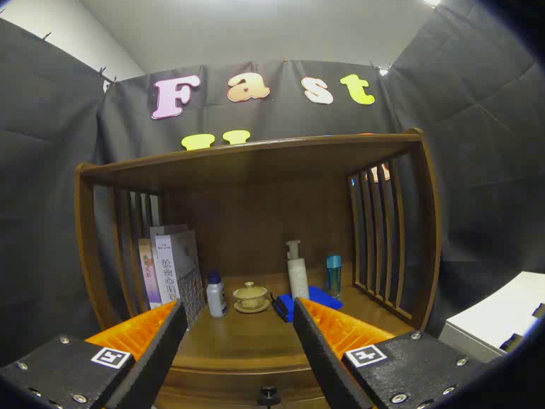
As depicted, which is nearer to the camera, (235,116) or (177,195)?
(177,195)

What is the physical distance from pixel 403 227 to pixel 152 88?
133.2 cm

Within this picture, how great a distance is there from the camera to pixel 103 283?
11.04 inches

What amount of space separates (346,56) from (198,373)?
2.946 metres

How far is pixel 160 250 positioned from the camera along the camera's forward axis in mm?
394

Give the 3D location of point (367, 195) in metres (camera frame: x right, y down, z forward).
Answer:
(0.228, -0.024, 0.522)

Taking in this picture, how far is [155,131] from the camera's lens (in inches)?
38.02

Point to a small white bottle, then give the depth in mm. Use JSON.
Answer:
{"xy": [216, 295], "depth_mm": 467}

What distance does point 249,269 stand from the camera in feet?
1.996

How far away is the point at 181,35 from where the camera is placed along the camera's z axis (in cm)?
167.5

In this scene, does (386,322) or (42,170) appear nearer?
(386,322)

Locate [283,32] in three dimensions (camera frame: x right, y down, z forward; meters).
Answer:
(0.205, -1.992, 1.734)

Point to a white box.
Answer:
[500, 317]

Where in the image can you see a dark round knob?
[268, 395]

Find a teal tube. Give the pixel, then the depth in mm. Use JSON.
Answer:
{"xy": [333, 272], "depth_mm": 529}

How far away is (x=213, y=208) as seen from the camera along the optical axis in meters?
0.615

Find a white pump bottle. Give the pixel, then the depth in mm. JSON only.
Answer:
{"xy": [298, 271], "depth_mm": 535}

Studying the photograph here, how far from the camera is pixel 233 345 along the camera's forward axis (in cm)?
35.1

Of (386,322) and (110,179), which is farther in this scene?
(386,322)

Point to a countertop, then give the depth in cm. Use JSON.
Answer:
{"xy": [239, 345], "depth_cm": 35.1}

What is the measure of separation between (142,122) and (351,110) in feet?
3.569

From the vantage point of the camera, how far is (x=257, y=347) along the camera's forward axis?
1.129 feet

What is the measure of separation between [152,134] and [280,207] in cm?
78.8
